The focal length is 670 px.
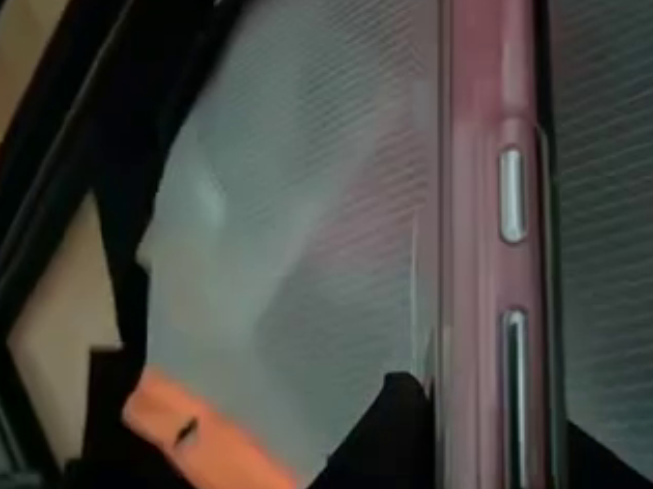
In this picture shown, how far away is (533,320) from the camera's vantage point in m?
0.07

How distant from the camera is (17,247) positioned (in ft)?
1.44

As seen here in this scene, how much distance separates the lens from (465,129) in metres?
0.07

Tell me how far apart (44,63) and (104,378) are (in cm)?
19.7

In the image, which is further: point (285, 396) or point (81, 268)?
point (81, 268)

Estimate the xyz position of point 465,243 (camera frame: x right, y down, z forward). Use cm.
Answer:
(1.5, 0.0, 7.2)

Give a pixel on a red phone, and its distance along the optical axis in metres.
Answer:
(488,245), 0.071 metres

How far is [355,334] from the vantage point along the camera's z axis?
0.672ft

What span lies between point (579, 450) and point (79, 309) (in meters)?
0.38

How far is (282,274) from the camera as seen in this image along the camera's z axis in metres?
0.23

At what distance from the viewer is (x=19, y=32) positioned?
44.9 centimetres

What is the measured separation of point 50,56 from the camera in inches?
15.90

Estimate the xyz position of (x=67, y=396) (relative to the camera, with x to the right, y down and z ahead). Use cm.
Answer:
(-15.7, 9.3, 41.2)

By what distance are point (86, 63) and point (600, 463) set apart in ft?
1.21

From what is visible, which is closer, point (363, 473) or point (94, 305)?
point (363, 473)

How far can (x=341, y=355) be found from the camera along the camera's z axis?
20.8 cm

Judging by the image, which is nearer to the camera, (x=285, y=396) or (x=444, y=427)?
(x=444, y=427)
